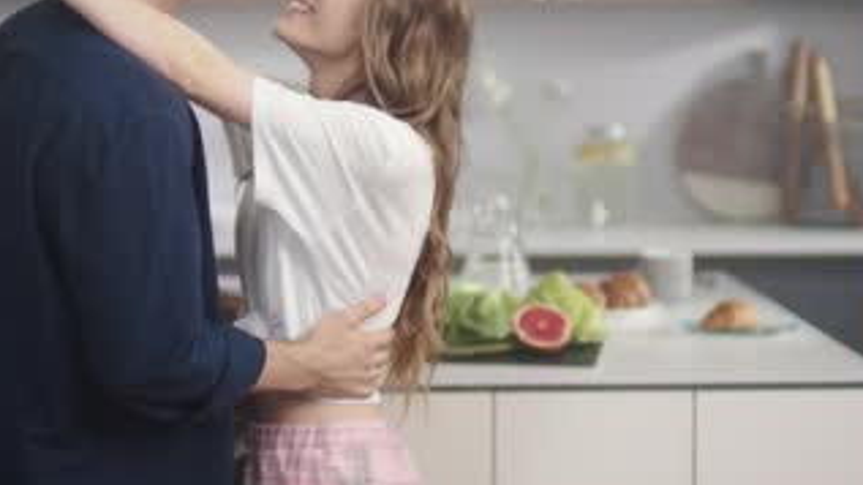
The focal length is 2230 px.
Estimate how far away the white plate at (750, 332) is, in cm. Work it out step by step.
Endpoints: (684, 328), (797, 327)
Actual size ≈ 21.1 cm
Apparent size = sqrt((797 - 684)^2 + (328 - 327)^2) = 113 px
Depth = focal length * actual size / apparent size = 2230 * 21.1 / 113 = 416.4 cm
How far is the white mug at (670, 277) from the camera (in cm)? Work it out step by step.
Endpoints: (667, 249), (667, 303)
Actual size ≈ 10.8 cm
Apparent size = 303 - 249 = 54 px
Depth = focal length * actual size / apparent size = 2230 * 10.8 / 54 = 446.0 cm
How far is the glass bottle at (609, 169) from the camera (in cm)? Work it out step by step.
Endpoints: (599, 123), (608, 225)
Actual size ≈ 29.4 cm
Apparent size = sqrt((608 - 599)^2 + (225 - 123)^2) = 102 px
Depth = focal length * actual size / apparent size = 2230 * 29.4 / 102 = 642.8 cm
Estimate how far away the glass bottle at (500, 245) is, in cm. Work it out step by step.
Endpoints: (495, 193), (495, 289)
Actual size ≈ 18.8 cm
Apparent size = 289 - 193 = 96 px
Depth = focal length * actual size / apparent size = 2230 * 18.8 / 96 = 436.7 cm
